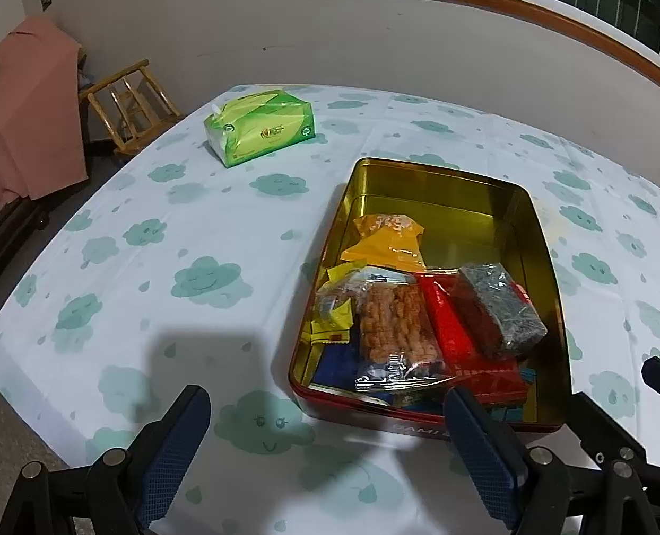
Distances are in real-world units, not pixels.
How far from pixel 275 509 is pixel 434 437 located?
0.365 ft

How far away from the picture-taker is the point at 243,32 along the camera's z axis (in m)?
1.10

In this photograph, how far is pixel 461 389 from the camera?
0.331 ft

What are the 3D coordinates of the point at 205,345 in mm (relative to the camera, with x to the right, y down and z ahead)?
(-98, 60, 238)

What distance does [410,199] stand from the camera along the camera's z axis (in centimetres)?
33.1

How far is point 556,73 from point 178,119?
1.66m

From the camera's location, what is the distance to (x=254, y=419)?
0.20m

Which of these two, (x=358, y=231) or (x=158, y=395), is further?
(x=358, y=231)

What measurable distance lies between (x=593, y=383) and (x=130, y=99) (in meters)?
1.87

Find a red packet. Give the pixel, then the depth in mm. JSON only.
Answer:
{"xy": [451, 332], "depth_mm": 193}

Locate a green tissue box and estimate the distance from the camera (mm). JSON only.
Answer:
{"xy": [260, 125], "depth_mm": 393}

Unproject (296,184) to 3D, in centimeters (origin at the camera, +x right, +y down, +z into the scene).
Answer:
(-3.8, -9.6, 36.8)

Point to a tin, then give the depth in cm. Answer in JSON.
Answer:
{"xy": [435, 189], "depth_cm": 31.5}

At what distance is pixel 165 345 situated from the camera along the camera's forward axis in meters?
0.24

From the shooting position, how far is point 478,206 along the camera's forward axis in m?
0.32

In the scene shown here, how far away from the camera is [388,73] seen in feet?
3.55

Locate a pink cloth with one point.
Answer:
(22, 115)

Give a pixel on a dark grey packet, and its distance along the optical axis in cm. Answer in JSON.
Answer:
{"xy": [499, 311], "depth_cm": 17.5}

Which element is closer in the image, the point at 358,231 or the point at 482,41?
the point at 358,231

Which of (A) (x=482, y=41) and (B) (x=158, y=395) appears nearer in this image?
(B) (x=158, y=395)

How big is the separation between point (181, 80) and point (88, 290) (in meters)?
1.53

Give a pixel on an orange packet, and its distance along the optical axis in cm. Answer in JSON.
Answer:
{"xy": [388, 242], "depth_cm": 26.2}

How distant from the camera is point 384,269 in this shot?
255 millimetres
